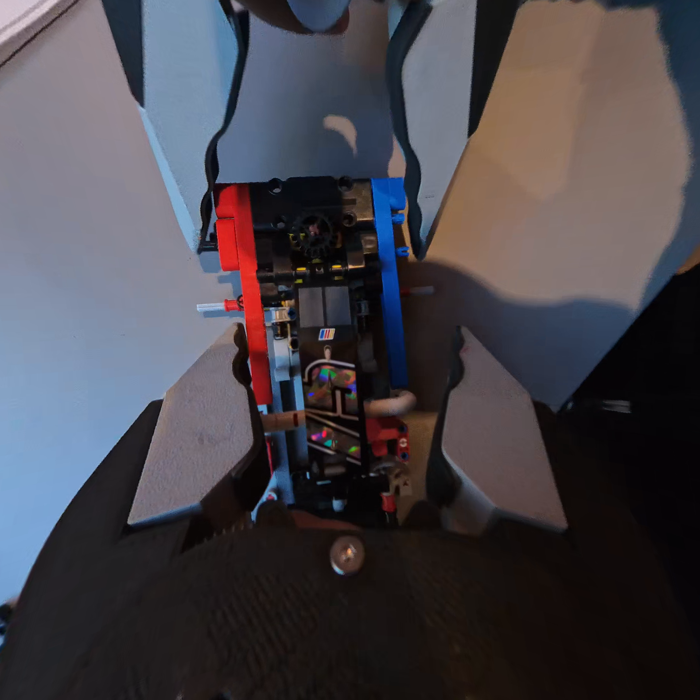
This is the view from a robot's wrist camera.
Quick one: depth of the lego car chassis seen at <329, 378>? A rough figure will do.
Roughly 12 centimeters from the viewpoint.

What's the z-distance of the white sheet seen at <22, 22> from the camera? A rough figure will do.
It's 16 centimeters away.

what depth is point <253, 297> at
A rough figure will do.
It's about 14 centimeters away.

Camera distance of the grey table seen at <94, 303>? A rough figure will do.
17 centimeters, roughly.

Give the 3D distance separating the grey table seen at <94, 303> and the lego car chassis seen at <329, 378>. A rough figure will do.
Close to 15 centimeters.

Point <183, 11> from the white sheet seen at <22, 22>, distance? A rough figure will do.
The distance is about 17 centimeters.

how far point <311, 62> from point <215, 386>
A rough figure will do.
Roughly 21 centimeters.

how far between point <253, 297> and point <635, 123>
A rough figure will do.
Looks like 28 centimeters.

